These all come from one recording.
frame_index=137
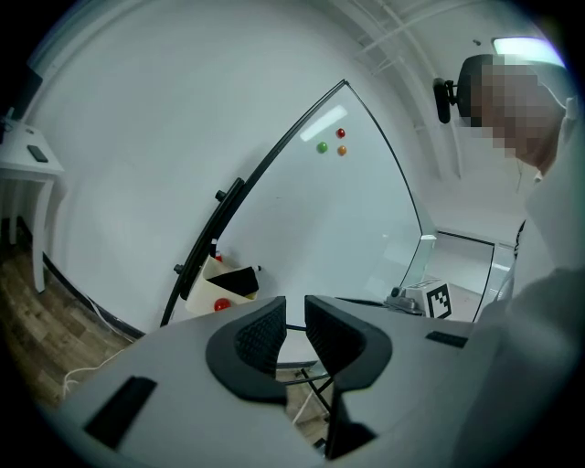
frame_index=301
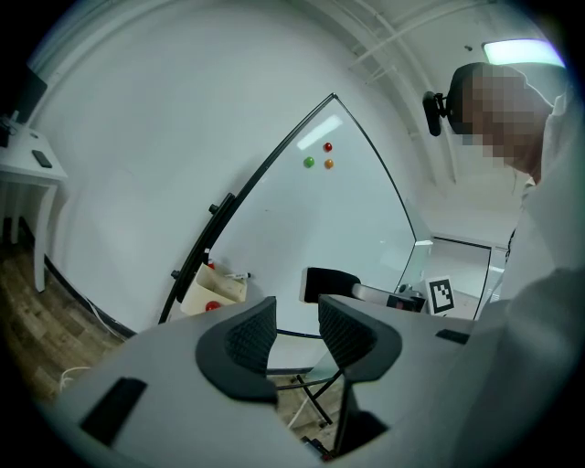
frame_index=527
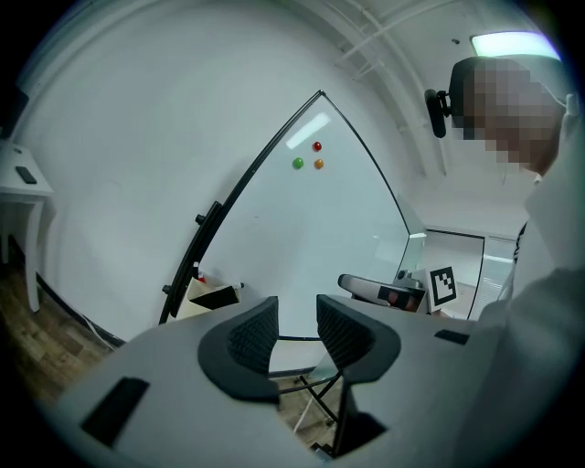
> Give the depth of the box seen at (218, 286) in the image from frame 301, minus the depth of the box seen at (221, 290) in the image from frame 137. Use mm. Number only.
62
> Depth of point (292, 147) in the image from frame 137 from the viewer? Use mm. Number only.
325
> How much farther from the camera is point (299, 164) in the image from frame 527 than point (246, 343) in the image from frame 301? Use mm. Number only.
311
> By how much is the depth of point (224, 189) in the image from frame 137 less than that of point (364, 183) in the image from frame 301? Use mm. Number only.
241
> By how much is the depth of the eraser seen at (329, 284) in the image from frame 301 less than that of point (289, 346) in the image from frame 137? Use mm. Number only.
268
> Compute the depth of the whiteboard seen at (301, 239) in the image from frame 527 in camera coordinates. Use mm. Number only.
422
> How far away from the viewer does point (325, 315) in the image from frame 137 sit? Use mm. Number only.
75
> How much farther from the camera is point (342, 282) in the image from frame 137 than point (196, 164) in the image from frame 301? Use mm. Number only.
231
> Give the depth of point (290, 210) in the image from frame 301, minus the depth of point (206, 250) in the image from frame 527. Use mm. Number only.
100
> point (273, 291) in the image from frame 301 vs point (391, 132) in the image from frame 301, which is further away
point (391, 132) in the image from frame 301
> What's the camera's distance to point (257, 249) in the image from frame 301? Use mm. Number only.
370
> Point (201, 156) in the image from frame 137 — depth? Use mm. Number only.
248
